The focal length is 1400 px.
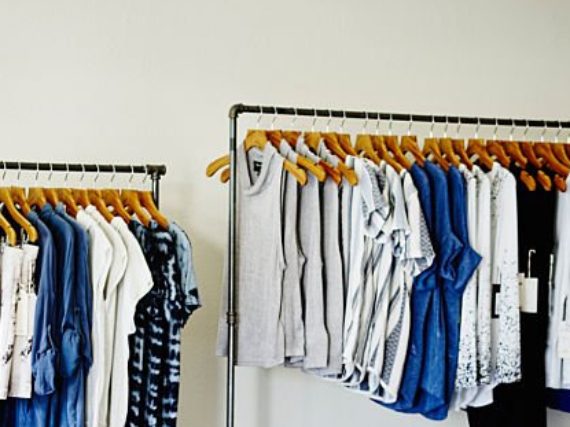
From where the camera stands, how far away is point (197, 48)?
496cm

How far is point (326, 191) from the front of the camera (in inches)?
181

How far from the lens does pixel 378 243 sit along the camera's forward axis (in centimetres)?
465

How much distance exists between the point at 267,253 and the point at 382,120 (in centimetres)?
97

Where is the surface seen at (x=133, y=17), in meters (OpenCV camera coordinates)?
(-0.52, -0.67, 4.86)

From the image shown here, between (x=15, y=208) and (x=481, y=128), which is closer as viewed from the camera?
(x=15, y=208)

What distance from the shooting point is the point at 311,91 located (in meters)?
5.14

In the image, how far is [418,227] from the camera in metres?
4.59

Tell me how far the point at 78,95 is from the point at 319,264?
1.01m

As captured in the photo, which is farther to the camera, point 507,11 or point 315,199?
point 507,11

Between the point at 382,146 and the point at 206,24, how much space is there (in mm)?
764

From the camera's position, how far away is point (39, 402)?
13.3 ft

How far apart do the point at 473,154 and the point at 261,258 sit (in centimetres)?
93

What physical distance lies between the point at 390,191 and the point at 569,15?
1.46 metres

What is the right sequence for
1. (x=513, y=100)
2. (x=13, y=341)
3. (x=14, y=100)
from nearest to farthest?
(x=13, y=341), (x=14, y=100), (x=513, y=100)

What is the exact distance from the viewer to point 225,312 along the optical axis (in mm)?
4560

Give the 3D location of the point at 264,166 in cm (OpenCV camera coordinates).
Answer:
(-7, -15, 454)

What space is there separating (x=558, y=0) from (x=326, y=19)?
1.02 metres

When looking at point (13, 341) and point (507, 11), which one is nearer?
point (13, 341)

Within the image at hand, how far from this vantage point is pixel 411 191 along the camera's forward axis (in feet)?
15.2

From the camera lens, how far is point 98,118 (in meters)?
4.79

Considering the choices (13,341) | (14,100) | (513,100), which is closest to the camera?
(13,341)

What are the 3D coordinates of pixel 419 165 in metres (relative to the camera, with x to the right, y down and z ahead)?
(0.44, -0.16, 4.75)
